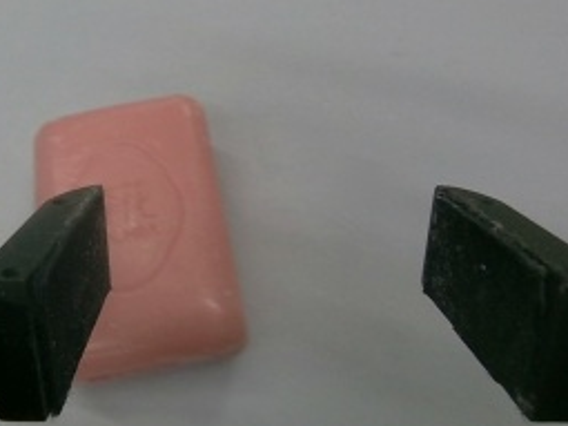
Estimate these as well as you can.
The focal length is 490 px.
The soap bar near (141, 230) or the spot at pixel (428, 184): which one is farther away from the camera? The spot at pixel (428, 184)
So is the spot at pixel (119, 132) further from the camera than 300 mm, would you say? No
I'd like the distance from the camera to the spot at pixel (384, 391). 134 mm
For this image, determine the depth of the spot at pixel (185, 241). 124 mm
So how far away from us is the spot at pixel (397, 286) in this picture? 145 mm
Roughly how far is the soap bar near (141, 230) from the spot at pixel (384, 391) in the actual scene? 77 mm
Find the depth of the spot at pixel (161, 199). 128 mm
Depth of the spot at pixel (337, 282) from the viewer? 146 mm
